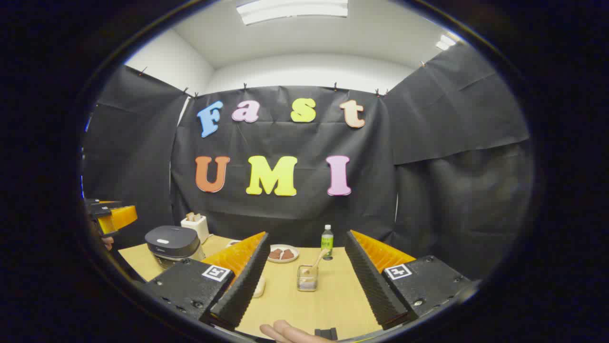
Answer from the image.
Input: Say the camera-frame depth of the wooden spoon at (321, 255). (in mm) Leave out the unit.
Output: 518
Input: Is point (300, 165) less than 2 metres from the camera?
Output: Yep.
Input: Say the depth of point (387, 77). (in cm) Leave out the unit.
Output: 145.2
